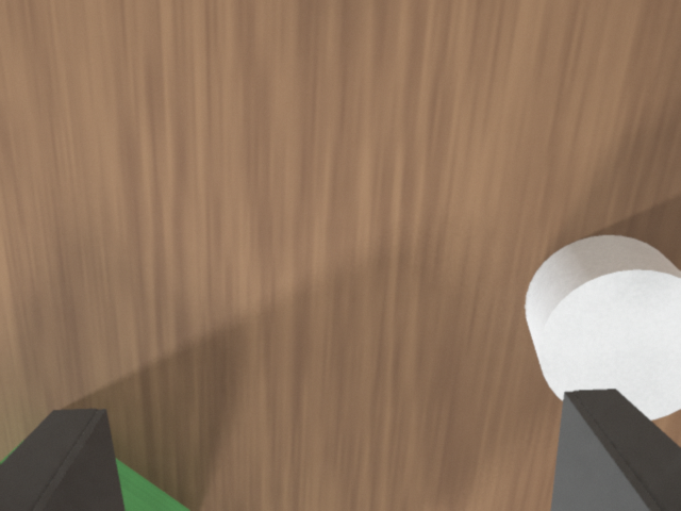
Which lies at the greater depth: point (79, 439) or point (264, 108)?
point (264, 108)
So is the cap at (610, 322) further from the camera than 4.8 cm, would you say? Write 1 for yes and 0 for no.
1
distance from camera to point (618, 278) in cm?
10.2 cm
What is the distance between the camera and point (650, 408) in cm?
11.0 cm
What distance separates point (404, 184) from the camera in cm?
12.3 cm
What's the camera depth reading for point (347, 16) in cm?
11.4 cm
